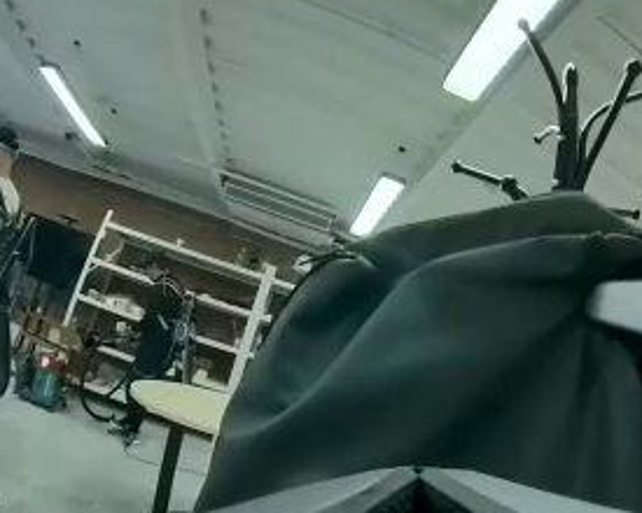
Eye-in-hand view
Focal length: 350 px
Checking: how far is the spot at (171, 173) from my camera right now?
approximately 4.28m
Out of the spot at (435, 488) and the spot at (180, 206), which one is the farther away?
the spot at (180, 206)
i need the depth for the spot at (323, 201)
approximately 3.91m
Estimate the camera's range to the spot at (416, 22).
approximately 1.68m
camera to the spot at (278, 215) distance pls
approximately 4.07m
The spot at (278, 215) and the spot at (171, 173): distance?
approximately 1.45m
